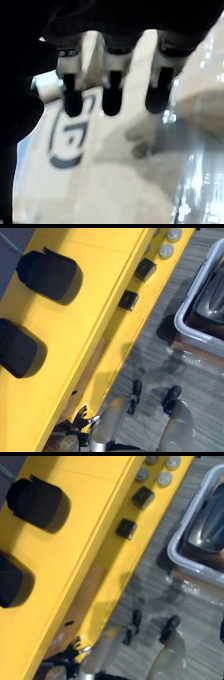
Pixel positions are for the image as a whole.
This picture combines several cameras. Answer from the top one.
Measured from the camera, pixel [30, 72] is 5.9 centimeters away.
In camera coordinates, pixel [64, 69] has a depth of 14.5 centimeters.
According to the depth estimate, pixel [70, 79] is 15.0 centimeters from the camera.
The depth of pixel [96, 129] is 21.0 centimeters.
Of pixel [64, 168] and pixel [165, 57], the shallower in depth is pixel [165, 57].
